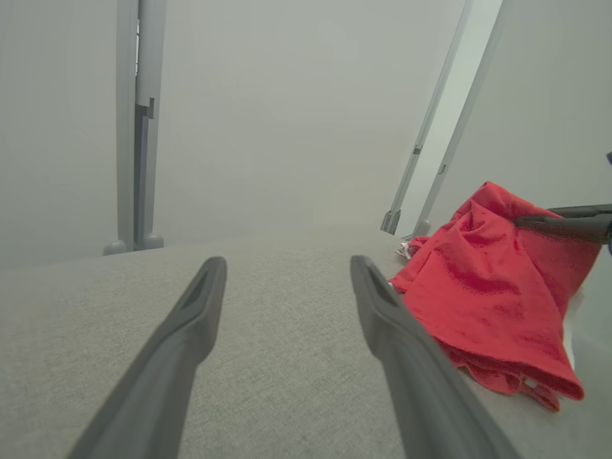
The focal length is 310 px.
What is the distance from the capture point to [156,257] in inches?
12.43

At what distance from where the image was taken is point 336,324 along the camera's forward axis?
0.27 m

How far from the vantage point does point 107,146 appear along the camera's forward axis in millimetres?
488

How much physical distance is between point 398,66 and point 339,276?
79.5 centimetres

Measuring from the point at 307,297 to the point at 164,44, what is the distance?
0.48 m

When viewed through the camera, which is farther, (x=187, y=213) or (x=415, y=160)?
(x=415, y=160)

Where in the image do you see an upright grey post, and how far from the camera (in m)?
(141, 127), 0.525 m

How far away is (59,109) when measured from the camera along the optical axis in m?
0.42

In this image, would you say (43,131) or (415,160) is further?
(415,160)

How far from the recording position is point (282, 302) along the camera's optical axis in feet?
0.92

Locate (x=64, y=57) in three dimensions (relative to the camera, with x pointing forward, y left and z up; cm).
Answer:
(40.8, 32.9, 23.7)

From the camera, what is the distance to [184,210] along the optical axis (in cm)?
64.2

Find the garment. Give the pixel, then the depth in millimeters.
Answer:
(490, 280), 290 millimeters

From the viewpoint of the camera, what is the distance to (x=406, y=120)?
3.450ft

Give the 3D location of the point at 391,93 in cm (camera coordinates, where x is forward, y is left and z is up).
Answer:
(94.4, -25.0, 40.0)

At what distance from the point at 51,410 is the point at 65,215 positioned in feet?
1.44

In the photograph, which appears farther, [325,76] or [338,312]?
[325,76]

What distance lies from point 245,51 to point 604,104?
84.7cm

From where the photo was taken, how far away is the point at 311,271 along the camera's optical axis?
1.161ft
